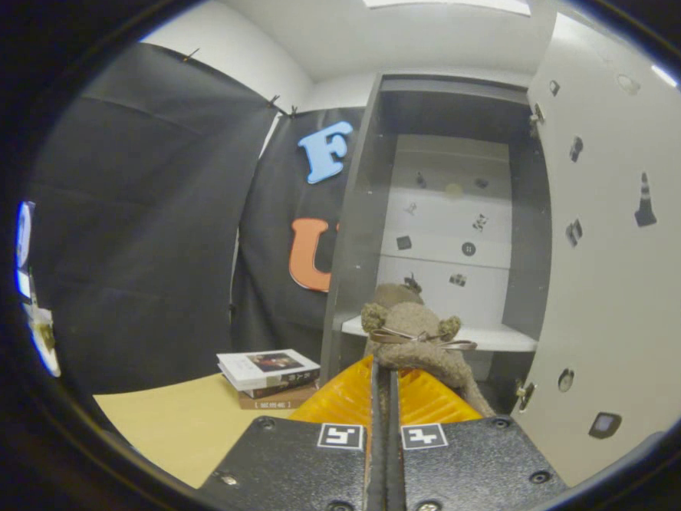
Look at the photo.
If I'm looking through this camera, how far away is the spot at (x=268, y=373) in cm? Return JSON.
Answer:
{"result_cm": 54.3}
Which object has the greater depth, the point at (x=284, y=321) or the point at (x=502, y=272)? Return JSON.
Answer:
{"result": "point at (x=284, y=321)"}
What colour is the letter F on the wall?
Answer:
Light blue
which is nearer, the point at (x=230, y=203) or the point at (x=518, y=292)
Return JSON.
Answer:
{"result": "point at (x=518, y=292)"}
Is the point at (x=419, y=198) farther from the camera than the point at (x=274, y=423), or is it the other way around? Return JSON.
Answer:
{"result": "point at (x=419, y=198)"}
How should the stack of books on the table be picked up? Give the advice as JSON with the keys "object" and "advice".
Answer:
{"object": "stack of books", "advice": "Support the stack from underneath and keep it level so the top ones don't slide off, or lift them one at a time."}
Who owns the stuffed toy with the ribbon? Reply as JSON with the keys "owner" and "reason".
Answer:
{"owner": null, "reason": "The photo can't show who the toy belongs to."}
